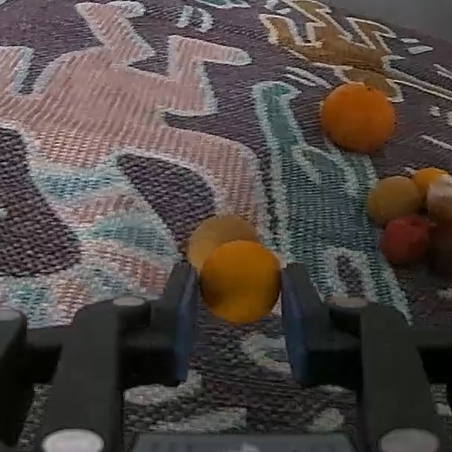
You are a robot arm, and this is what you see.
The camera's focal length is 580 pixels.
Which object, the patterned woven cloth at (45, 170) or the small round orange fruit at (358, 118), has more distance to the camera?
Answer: The small round orange fruit is the more distant one.
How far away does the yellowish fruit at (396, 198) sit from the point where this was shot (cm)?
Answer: The camera is 26.9 centimetres from the yellowish fruit at (396, 198).
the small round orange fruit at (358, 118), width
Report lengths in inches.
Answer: roughly 1.7 inches
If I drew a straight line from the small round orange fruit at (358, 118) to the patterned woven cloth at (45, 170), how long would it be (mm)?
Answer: approx 172 millimetres
